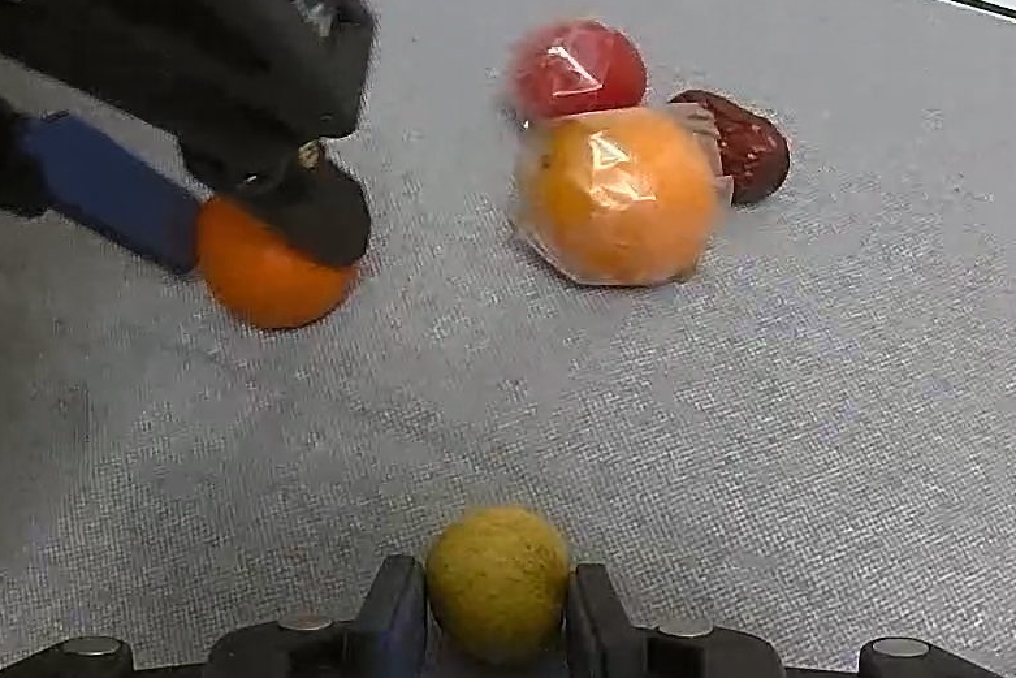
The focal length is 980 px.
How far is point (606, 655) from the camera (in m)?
0.110
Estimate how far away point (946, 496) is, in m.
0.179
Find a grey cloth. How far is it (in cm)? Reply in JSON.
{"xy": [963, 397], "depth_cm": 19.2}
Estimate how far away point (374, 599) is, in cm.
12.8
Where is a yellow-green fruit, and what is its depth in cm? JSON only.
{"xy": [497, 582], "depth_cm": 14.7}
